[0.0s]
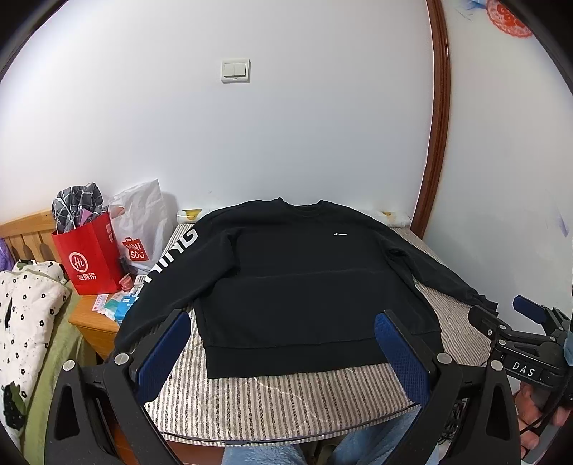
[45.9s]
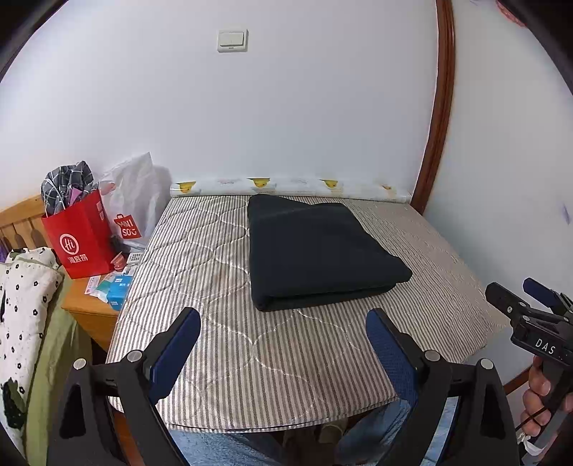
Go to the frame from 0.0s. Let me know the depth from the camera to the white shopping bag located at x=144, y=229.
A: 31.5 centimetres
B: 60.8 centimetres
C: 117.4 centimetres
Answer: B
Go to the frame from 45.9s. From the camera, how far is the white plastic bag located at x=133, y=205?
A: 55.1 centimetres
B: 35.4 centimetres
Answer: A
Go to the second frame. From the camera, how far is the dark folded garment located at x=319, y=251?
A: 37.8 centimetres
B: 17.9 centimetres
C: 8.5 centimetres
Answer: A
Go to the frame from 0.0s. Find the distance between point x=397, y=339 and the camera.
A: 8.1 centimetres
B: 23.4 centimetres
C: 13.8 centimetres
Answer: A
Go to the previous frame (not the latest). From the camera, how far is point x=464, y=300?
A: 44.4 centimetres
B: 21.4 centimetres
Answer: A
